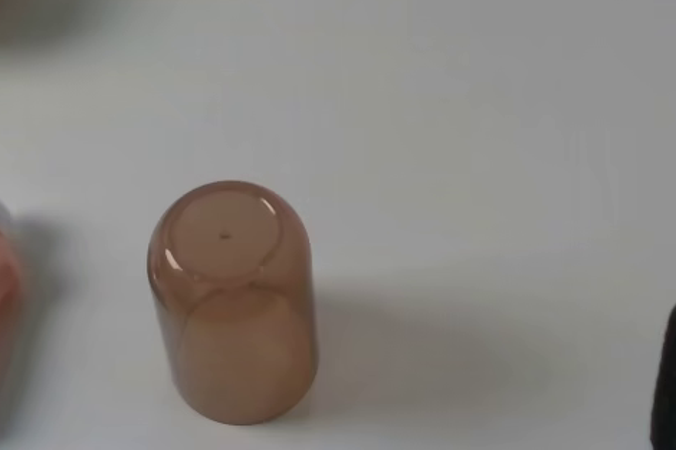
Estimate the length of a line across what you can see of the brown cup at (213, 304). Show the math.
Real size ≈ 6.0 cm
Edges: (155, 309), (312, 297)
Apparent size = sqrt((312 - 155)^2 + (309 - 297)^2) = 157 px
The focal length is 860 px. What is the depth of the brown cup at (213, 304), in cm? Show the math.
Distance = focal length * real size / apparent size = 860 * 6.0 / 157 = 32.9 cm
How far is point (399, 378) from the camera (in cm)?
37.9
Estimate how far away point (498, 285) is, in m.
0.409
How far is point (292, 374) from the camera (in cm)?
35.2
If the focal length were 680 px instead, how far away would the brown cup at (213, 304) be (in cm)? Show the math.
Distance = focal length * real size / apparent size = 680 * 6.0 / 157 = 26.0 cm
